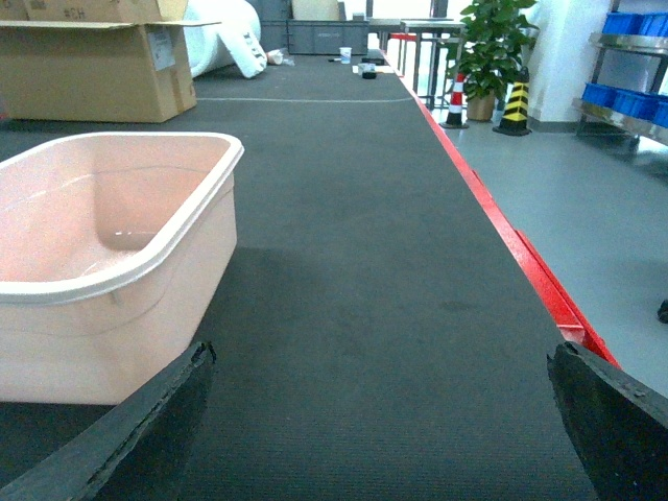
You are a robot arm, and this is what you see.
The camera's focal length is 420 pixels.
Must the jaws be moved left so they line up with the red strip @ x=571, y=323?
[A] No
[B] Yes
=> A
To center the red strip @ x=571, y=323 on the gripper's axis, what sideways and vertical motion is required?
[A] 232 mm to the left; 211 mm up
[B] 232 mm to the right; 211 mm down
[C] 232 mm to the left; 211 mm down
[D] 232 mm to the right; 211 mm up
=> B
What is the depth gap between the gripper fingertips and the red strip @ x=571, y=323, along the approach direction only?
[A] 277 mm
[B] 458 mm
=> A
